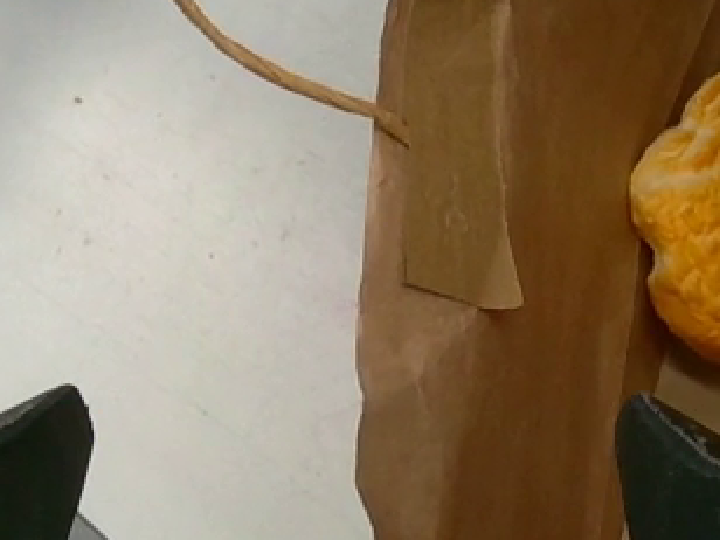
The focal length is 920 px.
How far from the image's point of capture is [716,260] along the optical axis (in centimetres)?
37.7

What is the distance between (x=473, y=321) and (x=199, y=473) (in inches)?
12.53

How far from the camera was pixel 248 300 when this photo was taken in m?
0.534

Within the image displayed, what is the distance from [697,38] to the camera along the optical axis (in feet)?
1.384

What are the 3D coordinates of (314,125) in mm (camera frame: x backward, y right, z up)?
(-551, -27, 86)

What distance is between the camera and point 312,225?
0.532 m

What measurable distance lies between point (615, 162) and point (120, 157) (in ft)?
1.130

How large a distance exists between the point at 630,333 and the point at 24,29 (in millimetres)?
497

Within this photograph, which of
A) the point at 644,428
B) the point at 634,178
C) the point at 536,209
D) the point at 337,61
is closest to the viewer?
the point at 644,428

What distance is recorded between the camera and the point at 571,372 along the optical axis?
0.344 m

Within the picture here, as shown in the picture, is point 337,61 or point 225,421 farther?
point 337,61

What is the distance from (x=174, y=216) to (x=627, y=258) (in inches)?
11.52

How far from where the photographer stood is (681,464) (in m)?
0.117

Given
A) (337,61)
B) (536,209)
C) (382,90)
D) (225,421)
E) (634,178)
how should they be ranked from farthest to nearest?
1. (337,61)
2. (225,421)
3. (634,178)
4. (536,209)
5. (382,90)

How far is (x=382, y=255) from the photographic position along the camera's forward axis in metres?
0.220

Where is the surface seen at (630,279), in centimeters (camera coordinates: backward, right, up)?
(-40.0, 11.9, -0.4)

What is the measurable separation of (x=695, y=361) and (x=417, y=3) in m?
0.256

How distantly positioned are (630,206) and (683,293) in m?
0.046

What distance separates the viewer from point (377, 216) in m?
0.222

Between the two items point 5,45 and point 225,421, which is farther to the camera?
point 5,45

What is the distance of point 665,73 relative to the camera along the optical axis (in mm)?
406

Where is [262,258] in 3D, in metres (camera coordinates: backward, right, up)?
(-0.539, -0.056, 0.006)

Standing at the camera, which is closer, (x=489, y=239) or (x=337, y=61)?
(x=489, y=239)
